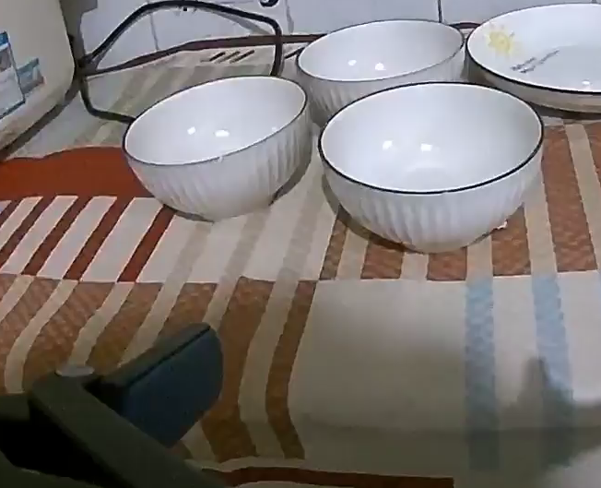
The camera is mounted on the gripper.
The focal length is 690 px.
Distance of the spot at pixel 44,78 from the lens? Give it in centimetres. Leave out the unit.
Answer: 59.4
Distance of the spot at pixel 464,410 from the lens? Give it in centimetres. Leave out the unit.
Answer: 28.1
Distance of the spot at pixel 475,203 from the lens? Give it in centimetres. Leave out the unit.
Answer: 31.2
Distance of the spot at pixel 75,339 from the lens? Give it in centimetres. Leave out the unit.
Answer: 35.7
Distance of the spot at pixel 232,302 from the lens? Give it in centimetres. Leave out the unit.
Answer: 36.2
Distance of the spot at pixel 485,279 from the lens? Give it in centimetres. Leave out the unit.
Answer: 33.7
